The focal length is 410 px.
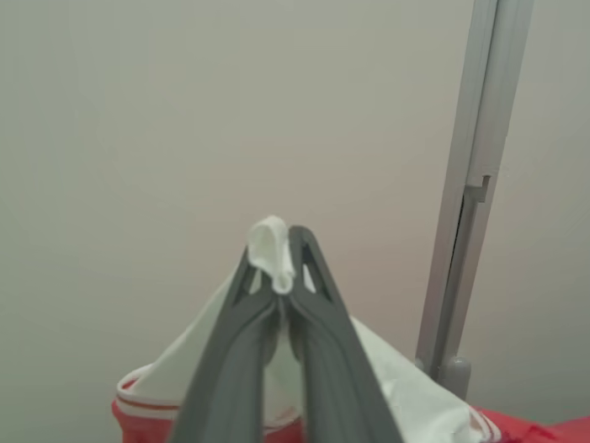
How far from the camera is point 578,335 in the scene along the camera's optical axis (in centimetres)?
60.6

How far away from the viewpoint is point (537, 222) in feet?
1.756

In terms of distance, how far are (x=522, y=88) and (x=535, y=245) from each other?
0.208 meters

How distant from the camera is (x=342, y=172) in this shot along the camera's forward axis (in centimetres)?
48.1

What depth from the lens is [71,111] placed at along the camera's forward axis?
42.4cm

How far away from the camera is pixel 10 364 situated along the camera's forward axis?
504mm

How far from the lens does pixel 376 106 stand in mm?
463

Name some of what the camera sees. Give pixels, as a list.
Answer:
- garment [411, 408]

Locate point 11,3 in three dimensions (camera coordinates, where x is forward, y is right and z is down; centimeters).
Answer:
(38.7, -27.8, -21.3)

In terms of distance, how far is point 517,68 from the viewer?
0.469 m

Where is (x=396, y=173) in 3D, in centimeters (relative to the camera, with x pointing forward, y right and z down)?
(49.1, 12.1, -5.7)

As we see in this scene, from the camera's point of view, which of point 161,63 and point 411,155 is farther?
point 411,155

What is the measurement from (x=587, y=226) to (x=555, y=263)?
0.063 metres

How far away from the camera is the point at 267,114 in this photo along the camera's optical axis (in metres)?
0.451

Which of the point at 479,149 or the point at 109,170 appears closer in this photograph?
the point at 109,170

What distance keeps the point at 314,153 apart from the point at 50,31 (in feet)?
0.977

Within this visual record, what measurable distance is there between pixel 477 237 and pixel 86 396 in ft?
1.791
